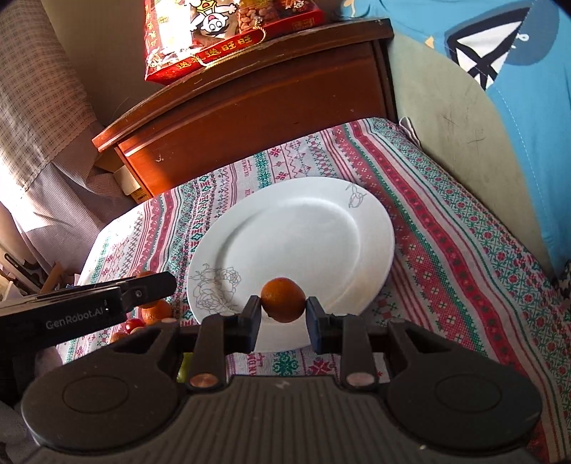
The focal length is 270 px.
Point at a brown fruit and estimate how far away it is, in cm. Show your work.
Location: (282, 297)
Edges: (266, 283), (299, 316)
Size in pixels = sqrt((299 - 266)^2 + (316 - 283)^2) = 47 px
Physical size ≈ 2.6 cm
Distance from the camera = focal length * physical size / size in pixels = 270 * 2.6 / 47 = 14.9 cm
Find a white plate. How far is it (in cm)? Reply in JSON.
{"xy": [322, 232], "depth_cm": 25.0}
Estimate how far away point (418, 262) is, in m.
0.188
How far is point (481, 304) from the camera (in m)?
0.144
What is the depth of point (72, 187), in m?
0.464
